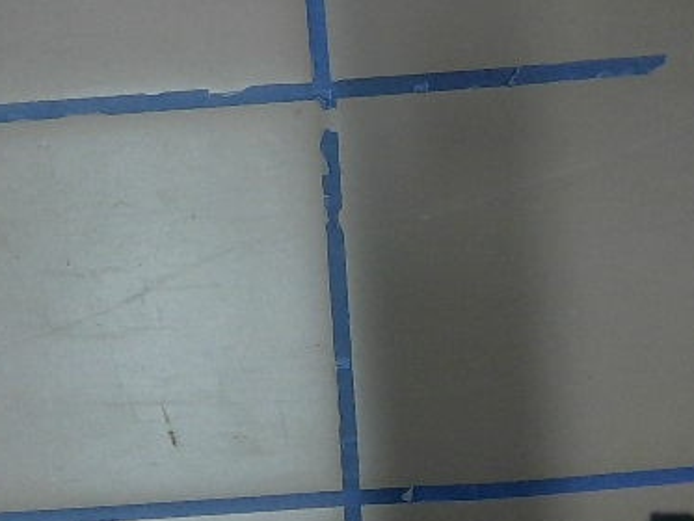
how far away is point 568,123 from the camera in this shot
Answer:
478 millimetres
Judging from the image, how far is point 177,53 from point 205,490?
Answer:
255 millimetres
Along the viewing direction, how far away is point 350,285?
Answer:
492 millimetres
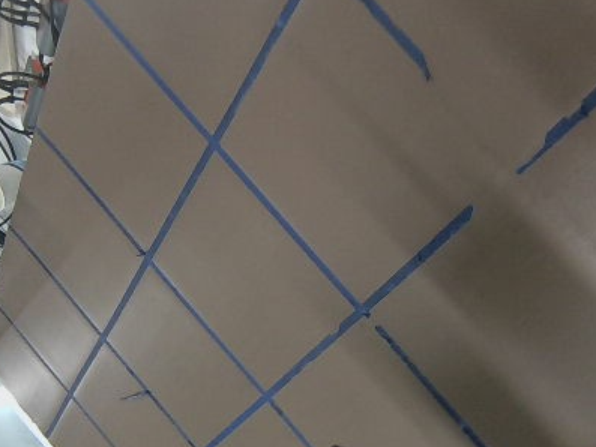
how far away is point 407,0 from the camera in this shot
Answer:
555 millimetres
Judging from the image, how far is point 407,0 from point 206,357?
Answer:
563 millimetres
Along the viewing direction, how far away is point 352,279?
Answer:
713 millimetres
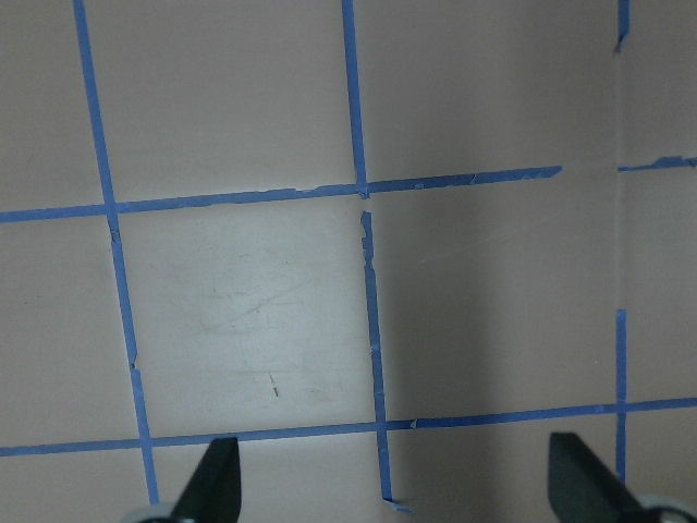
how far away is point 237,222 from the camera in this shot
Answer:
481 millimetres
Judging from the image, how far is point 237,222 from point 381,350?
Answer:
187 millimetres
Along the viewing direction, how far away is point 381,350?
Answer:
499 millimetres
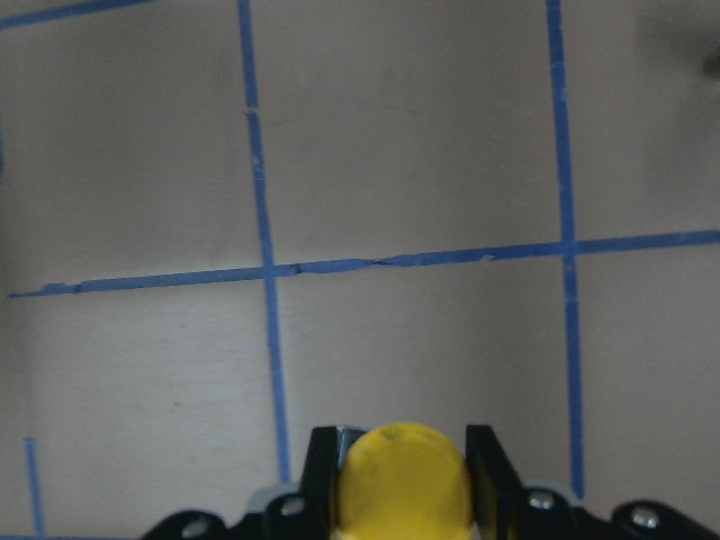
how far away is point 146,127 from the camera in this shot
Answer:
443 millimetres
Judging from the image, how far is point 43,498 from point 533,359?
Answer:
465 millimetres
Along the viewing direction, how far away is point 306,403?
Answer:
439 millimetres
